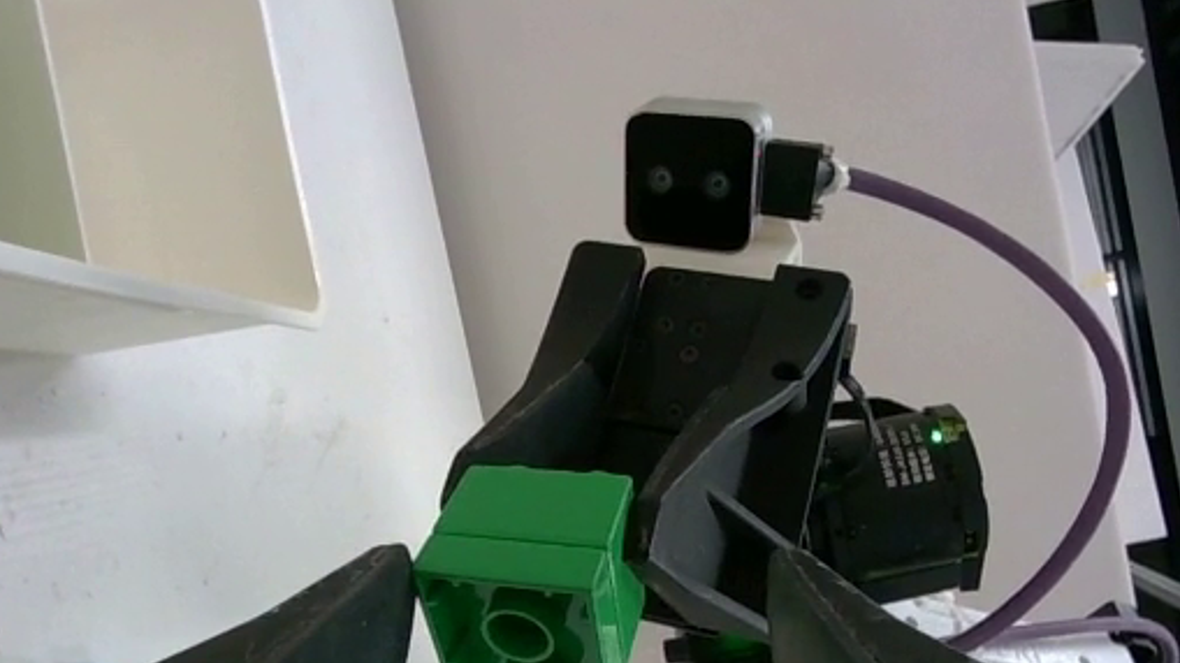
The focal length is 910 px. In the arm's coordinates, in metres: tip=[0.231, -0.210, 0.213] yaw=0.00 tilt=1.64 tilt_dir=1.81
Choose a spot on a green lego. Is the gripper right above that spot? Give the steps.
Green lego: pixel (532, 599)
Spot straight below the gripper: (458, 595)
Gap right in the picture ~ 0.001 m
Gap up in the picture ~ -0.004 m
Picture right, in the arm's axes = (cos(yaw), sin(yaw)) = (cos(0.00), sin(0.00)) = (1.000, 0.000)
Picture up, in the arm's axes = (-sin(yaw), cos(yaw)) = (0.000, 1.000)
Move = gap right * picture right + gap up * picture up = 0.001 * (1.000, 0.000) + (-0.004) * (0.000, 1.000) = (0.001, -0.004) m
Goal = tip + move = (0.231, -0.210) + (0.001, -0.004) = (0.232, -0.214) m
Distance to move = sqrt(0.001**2 + (-0.004)**2) = 0.004 m
Lined up (within 0.02 m)? 0.004 < 0.02, so yes
